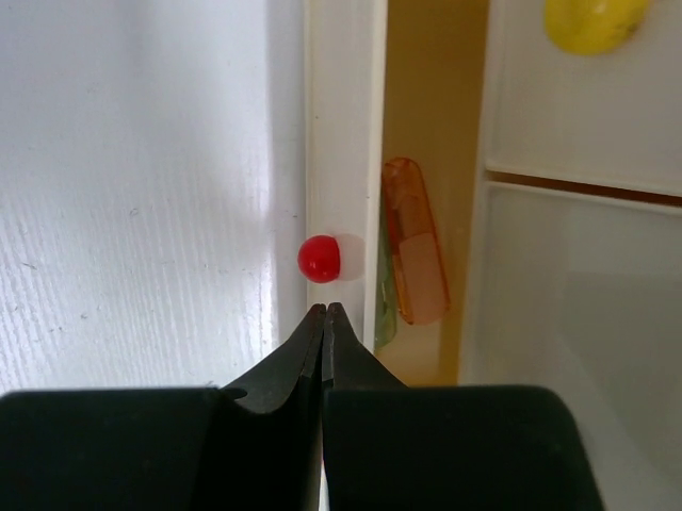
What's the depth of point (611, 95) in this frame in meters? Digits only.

0.088

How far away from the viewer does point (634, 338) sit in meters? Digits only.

0.089

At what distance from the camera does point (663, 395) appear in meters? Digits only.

0.084

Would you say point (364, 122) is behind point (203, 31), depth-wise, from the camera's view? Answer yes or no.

No

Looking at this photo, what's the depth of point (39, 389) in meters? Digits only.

0.188

